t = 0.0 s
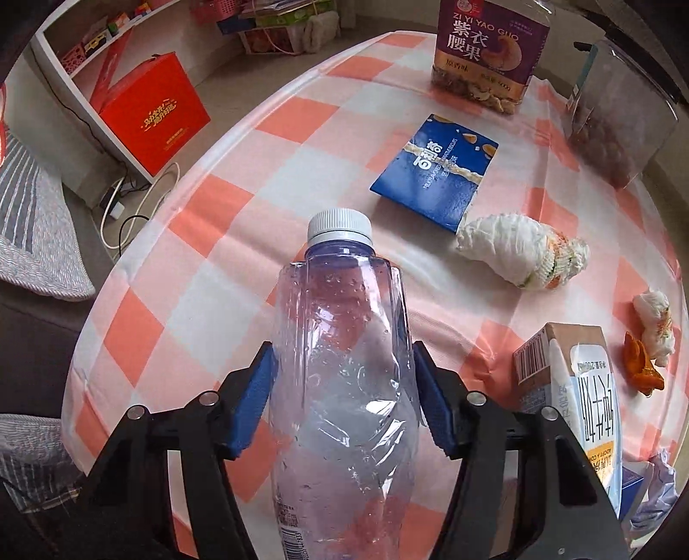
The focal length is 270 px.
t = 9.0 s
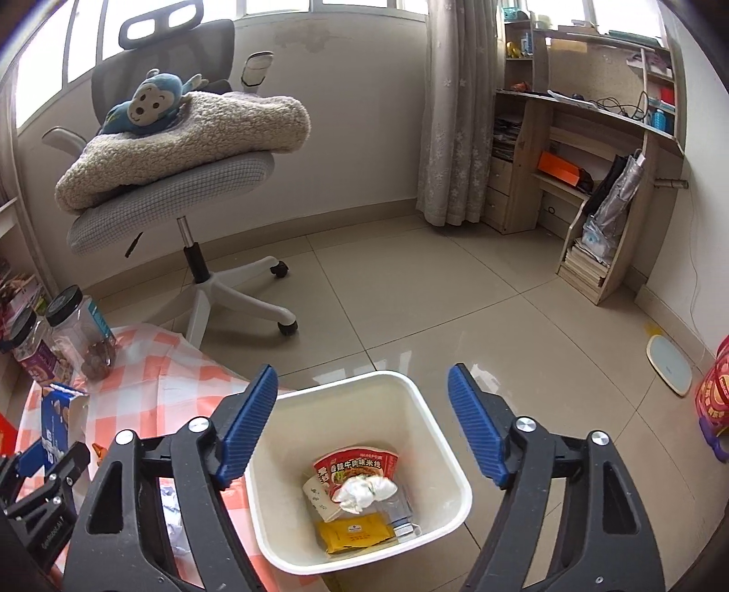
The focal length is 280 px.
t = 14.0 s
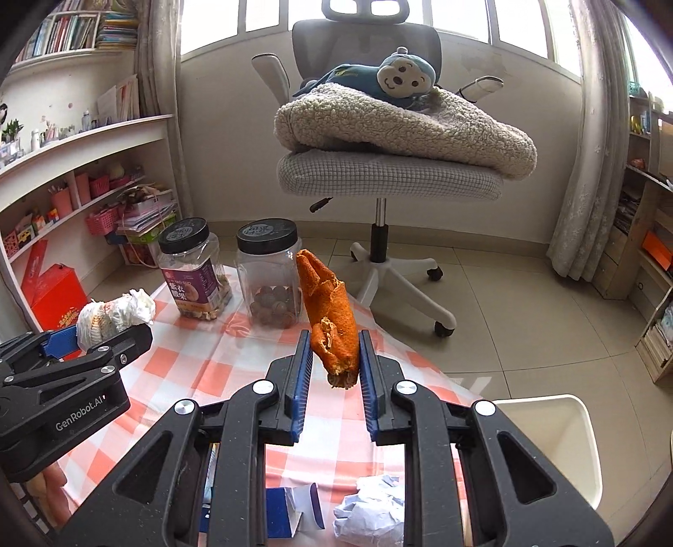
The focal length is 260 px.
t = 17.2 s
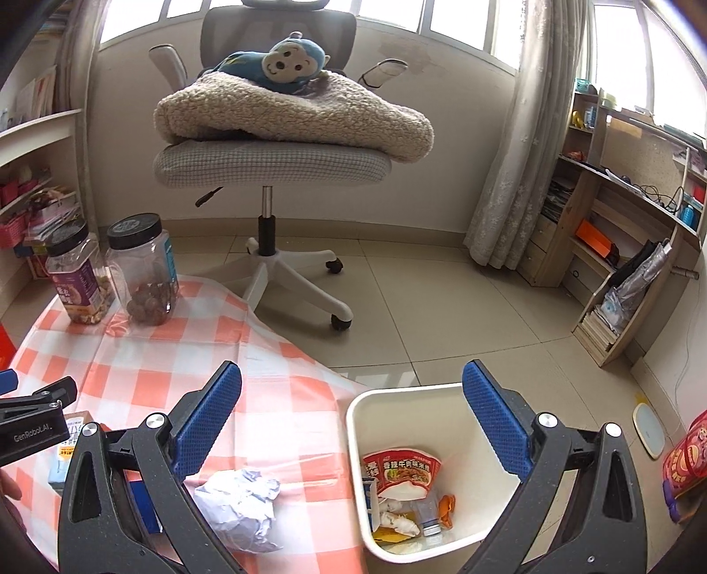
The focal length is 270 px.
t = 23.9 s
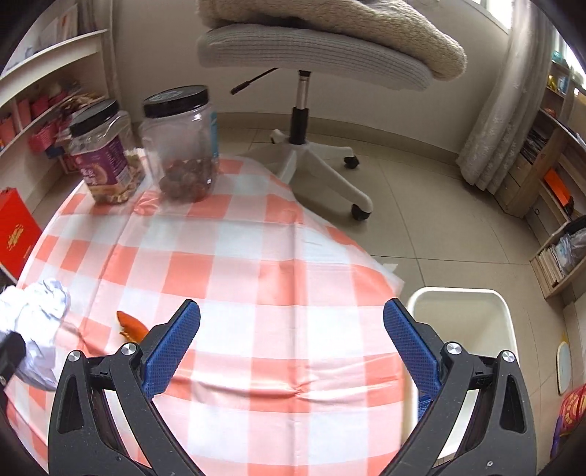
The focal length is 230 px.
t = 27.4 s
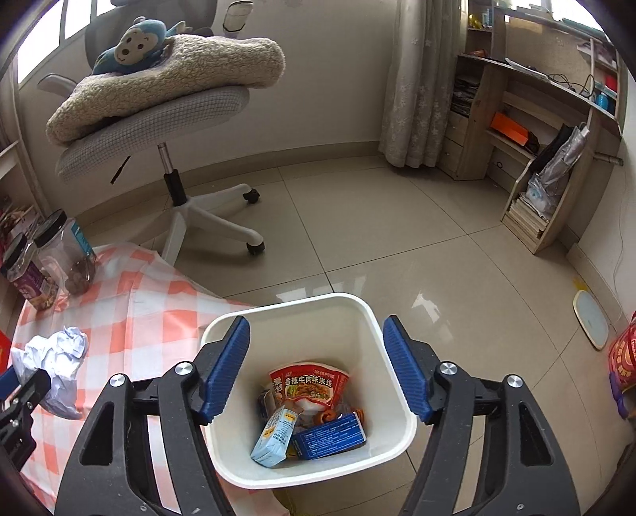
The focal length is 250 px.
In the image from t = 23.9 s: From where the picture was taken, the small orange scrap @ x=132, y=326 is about 17 cm away.
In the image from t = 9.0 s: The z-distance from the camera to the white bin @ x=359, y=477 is 37 cm.
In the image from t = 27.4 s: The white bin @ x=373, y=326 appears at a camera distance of 29 cm.
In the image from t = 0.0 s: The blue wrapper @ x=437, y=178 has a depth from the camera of 14 cm.
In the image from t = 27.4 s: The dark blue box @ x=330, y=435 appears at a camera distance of 33 cm.
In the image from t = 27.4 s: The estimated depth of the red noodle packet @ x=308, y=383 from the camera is 40 cm.
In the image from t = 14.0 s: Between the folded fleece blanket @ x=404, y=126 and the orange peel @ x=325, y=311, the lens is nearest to the orange peel.
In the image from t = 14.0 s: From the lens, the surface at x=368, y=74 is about 42 cm away.
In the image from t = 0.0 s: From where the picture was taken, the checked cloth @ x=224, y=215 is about 17 cm away.
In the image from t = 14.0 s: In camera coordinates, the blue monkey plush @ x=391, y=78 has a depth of 38 cm.
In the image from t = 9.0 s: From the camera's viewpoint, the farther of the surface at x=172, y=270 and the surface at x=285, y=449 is the surface at x=172, y=270.
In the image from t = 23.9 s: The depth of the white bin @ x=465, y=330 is 30 cm.
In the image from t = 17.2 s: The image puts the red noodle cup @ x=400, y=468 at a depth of 39 cm.
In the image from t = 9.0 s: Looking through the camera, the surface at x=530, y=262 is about 106 cm away.
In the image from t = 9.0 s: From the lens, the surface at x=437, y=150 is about 102 cm away.
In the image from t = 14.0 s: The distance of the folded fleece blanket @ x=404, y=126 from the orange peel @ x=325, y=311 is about 39 cm.
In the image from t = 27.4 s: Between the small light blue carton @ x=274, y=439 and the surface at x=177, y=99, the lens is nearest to the small light blue carton @ x=274, y=439.
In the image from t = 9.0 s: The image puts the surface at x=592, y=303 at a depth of 84 cm.
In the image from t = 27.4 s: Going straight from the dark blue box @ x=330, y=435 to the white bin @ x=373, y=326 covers 21 cm.
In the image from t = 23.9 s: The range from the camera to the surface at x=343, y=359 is 20 cm.
